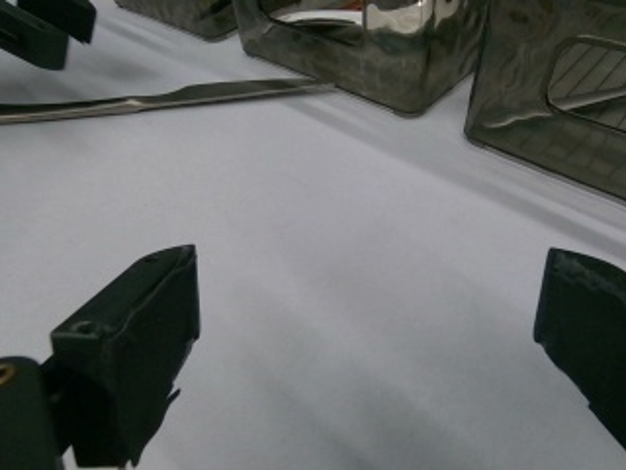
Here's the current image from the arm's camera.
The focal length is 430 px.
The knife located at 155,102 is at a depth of 26.2 centimetres.
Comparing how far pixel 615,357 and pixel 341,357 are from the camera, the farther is pixel 341,357.
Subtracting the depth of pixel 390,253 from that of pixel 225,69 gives 12.0 centimetres.
